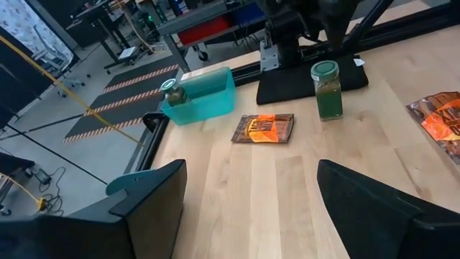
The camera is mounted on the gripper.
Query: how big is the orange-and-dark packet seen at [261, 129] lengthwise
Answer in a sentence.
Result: Measured along its longest side, the orange-and-dark packet seen at [261, 129] is about 12.4 centimetres.
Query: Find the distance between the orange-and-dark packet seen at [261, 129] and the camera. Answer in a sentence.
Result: From the lens, the orange-and-dark packet seen at [261, 129] is about 48.8 centimetres away.
